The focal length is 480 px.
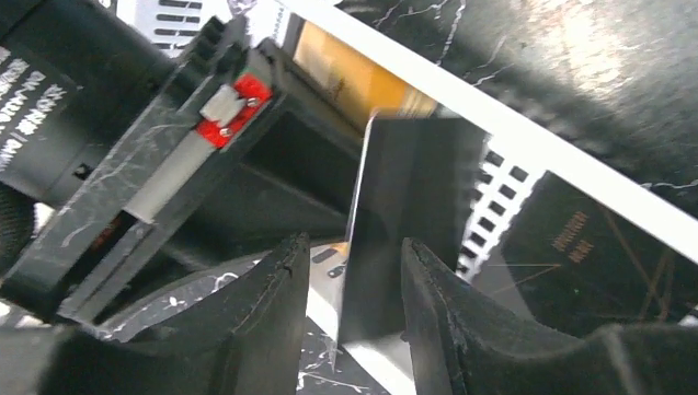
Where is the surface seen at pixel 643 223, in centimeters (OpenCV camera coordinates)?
(6.9, 0.6, 10.9)

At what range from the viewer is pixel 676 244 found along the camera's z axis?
0.106 m

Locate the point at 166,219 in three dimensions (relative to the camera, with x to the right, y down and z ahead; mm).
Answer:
(-49, 6, 129)

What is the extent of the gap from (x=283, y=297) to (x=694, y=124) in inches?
4.84

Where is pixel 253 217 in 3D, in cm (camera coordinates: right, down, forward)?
(-3.1, 0.6, 15.7)

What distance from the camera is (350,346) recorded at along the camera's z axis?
17.5 centimetres

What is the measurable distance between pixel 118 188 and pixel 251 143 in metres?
0.034

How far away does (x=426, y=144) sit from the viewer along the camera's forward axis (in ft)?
0.493

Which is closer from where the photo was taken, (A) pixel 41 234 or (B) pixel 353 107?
(A) pixel 41 234

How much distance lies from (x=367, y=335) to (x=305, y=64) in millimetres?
116

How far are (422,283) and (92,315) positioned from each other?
10.1cm

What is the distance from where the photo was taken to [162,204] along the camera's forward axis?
0.412 feet

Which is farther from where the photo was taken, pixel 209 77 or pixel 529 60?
pixel 529 60

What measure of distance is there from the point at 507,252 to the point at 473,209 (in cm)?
2.0

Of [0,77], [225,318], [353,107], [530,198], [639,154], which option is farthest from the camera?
[353,107]

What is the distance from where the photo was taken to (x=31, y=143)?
117mm

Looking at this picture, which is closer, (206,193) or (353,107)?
(206,193)

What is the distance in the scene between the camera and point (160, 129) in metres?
0.113

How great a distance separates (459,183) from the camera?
16.1 cm

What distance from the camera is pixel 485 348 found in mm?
62

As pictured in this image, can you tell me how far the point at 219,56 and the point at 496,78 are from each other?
0.309ft

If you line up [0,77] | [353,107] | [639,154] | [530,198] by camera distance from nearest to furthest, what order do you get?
[0,77] < [639,154] < [530,198] < [353,107]

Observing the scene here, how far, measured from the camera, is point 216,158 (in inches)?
4.83
